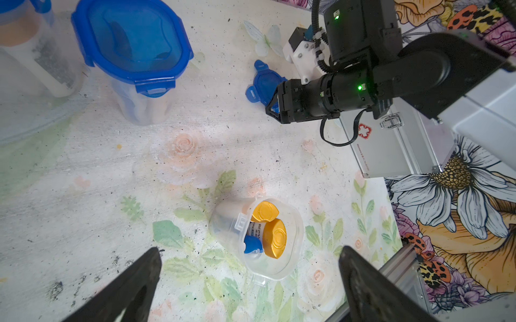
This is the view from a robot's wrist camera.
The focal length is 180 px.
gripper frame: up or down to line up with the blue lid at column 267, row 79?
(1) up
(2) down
1

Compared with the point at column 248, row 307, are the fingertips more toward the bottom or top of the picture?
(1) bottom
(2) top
2

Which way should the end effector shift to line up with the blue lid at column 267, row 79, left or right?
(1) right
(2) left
1

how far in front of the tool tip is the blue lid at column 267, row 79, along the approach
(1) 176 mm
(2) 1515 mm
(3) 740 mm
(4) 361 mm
4

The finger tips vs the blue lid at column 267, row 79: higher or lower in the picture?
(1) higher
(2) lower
2

